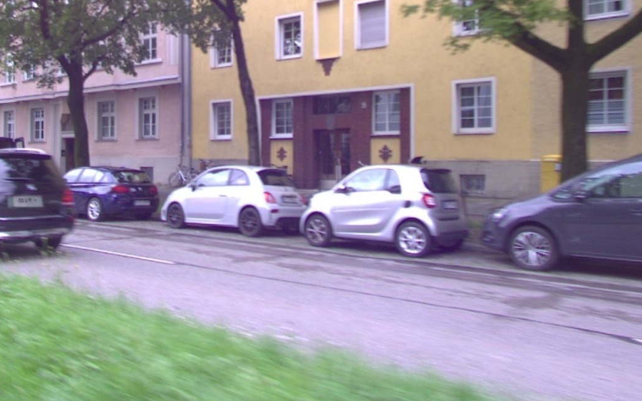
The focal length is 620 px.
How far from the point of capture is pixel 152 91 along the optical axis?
28530mm

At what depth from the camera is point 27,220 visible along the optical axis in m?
7.50

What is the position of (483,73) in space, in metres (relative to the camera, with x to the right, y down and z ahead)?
(4.98, -3.84, 19.53)

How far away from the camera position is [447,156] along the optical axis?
803 inches

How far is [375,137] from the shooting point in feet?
72.3

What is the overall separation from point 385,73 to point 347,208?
37.4 ft

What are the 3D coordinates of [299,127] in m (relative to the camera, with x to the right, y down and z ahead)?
(-0.85, -2.76, 23.87)

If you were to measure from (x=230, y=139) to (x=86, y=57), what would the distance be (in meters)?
7.08

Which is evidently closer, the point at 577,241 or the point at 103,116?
the point at 577,241

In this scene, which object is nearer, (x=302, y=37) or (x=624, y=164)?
(x=624, y=164)

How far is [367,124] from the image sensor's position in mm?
22185

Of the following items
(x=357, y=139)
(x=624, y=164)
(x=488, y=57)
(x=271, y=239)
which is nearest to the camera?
(x=624, y=164)

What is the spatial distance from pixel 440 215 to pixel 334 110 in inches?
594

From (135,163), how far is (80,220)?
22131 millimetres

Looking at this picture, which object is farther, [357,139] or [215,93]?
[215,93]

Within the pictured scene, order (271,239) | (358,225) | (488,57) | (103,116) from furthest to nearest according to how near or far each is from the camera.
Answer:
1. (103,116)
2. (488,57)
3. (271,239)
4. (358,225)

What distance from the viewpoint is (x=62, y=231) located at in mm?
7850

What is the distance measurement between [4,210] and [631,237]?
811 cm

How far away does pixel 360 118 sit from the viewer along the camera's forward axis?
22287 millimetres

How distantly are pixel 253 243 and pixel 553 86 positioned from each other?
36.3 ft

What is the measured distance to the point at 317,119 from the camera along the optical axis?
2350 centimetres

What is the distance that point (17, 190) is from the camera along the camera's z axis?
7420 mm

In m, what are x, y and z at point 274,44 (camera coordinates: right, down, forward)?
(-1.87, -6.07, 24.21)
